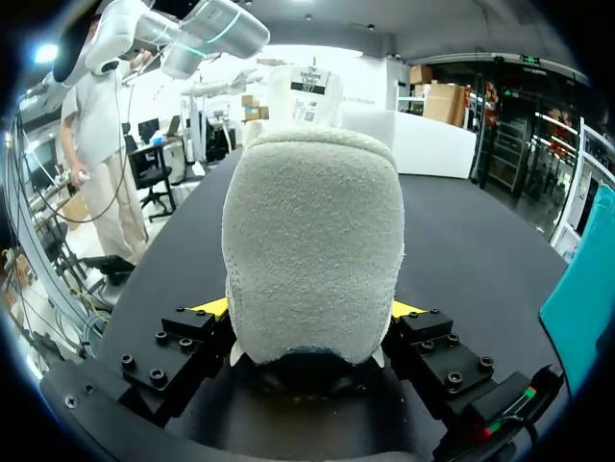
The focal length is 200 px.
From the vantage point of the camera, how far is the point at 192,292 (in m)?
0.141

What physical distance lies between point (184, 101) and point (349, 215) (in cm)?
220.7

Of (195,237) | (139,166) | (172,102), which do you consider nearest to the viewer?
(195,237)

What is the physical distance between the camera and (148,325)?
106 millimetres

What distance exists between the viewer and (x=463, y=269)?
0.538 ft

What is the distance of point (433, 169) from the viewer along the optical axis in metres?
0.430

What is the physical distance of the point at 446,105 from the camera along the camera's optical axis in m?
2.215

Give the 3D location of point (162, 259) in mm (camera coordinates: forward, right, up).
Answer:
(172, -152, -34)

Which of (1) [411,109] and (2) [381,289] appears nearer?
(2) [381,289]

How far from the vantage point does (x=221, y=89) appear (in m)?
1.395

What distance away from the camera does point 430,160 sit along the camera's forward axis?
41.4cm

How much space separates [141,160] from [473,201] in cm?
275.5

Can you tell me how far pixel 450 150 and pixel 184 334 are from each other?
58.9 cm

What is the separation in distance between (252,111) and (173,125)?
7.709 ft

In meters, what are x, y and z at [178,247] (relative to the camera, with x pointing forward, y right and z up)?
(0.189, -0.141, -0.023)

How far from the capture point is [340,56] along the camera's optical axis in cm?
328.2

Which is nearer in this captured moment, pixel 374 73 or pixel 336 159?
pixel 336 159

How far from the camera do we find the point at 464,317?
0.116m

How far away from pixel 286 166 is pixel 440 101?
3.743 m

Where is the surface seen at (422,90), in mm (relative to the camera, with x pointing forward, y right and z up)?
(3074, 2409, 2848)

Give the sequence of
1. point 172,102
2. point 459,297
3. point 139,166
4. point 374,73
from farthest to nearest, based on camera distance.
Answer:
point 374,73 → point 172,102 → point 139,166 → point 459,297

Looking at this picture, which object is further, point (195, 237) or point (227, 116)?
point (227, 116)

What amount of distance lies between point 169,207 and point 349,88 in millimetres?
4204
